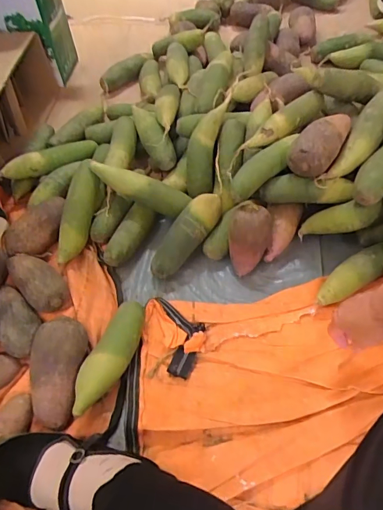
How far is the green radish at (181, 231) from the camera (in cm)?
73.9
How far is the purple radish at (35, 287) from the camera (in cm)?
72.1
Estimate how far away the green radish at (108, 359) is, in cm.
63.8
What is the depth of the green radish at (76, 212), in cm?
78.6
